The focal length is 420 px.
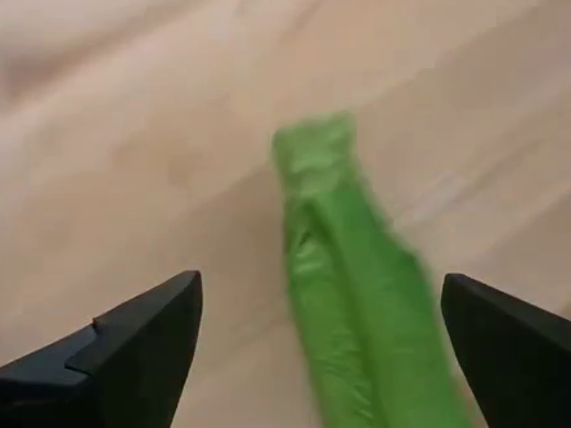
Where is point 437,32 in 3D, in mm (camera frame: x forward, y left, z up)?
(219, -81, 96)

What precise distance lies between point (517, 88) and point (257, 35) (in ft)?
0.457

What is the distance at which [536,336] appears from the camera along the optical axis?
0.071 metres

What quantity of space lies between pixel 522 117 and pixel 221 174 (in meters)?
0.159

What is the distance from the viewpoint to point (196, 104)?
0.213 metres

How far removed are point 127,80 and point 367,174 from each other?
131 mm

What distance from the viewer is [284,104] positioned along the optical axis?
0.214 m

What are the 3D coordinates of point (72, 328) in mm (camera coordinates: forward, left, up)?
(202, 103, -56)

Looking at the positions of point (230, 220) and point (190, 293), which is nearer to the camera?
point (190, 293)

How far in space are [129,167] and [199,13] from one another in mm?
88

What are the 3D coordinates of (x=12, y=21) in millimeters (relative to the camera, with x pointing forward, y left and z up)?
(215, 140, 99)

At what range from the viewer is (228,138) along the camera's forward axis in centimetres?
21.2

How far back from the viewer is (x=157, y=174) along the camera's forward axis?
210 millimetres

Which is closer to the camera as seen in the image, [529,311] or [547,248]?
[529,311]

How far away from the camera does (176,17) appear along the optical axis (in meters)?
0.217

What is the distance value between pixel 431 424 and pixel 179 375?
144 millimetres

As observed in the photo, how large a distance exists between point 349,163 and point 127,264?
0.120 meters

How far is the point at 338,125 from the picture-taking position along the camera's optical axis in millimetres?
209

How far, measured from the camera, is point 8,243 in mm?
205

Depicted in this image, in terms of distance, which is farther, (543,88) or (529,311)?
(543,88)

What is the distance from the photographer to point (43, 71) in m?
0.213
